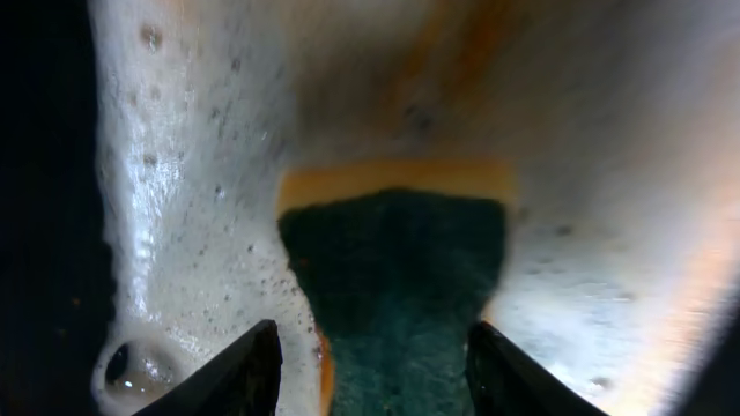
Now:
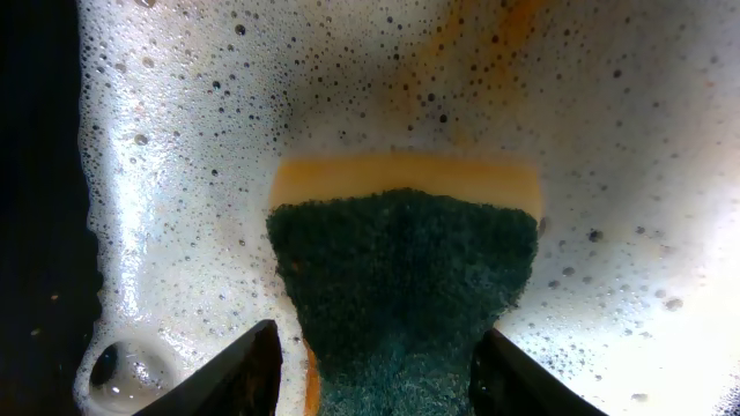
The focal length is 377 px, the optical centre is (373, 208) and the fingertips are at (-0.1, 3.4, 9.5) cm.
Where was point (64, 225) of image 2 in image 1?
[81, 237]
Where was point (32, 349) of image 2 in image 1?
[57, 347]
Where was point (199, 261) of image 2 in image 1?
[206, 268]
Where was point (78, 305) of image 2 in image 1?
[94, 308]
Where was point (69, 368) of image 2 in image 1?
[88, 364]
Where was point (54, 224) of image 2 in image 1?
[74, 238]
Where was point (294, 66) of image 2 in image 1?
[283, 94]
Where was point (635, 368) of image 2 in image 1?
[603, 355]
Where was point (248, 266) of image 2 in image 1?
[256, 269]
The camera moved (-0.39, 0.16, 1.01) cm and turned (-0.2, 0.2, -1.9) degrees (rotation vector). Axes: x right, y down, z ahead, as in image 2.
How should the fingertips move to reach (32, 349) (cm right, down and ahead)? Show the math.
In image 1: (57, 347)
Lens distortion: small, but the point shifts too little to triangulate reliably
Depth by eye ≈ 9.2 cm
Right of the camera = (x − centre x) × depth ÷ focal length = (32 − 373) × 9.2 ÷ 377 = -8.3 cm
Down from the camera = (y − centre y) × depth ÷ focal length = (349 − 208) × 9.2 ÷ 377 = 3.4 cm
From the fingertips = (right, down, depth) − fingertips = (-8.3, 3.4, 9.2) − (-0.1, 3.4, 9.5) = (-8.2, 0.0, -0.3) cm
Between the fingers? no
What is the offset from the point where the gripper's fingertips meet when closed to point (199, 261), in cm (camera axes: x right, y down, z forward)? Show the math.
In image 1: (206, 268)
Lens distortion: small
Corrected for the turn = (206, 268) rotated by (0.2, -0.2, 1.9) degrees = (203, 261)
Parallax in x = 203 − 199 = 4 px, too small to triangulate
Depth by eye ≈ 10.0 cm
Right of the camera = (x − centre x) × depth ÷ focal length = (199 − 373) × 10.0 ÷ 377 = -4.6 cm
Down from the camera = (y − centre y) × depth ÷ focal length = (261 − 208) × 10.0 ÷ 377 = 1.4 cm
From the fingertips = (right, down, depth) − fingertips = (-4.6, 1.4, 10.0) − (-0.1, 3.4, 9.5) = (-4.5, -2.0, 0.5) cm
Between the fingers? maybe
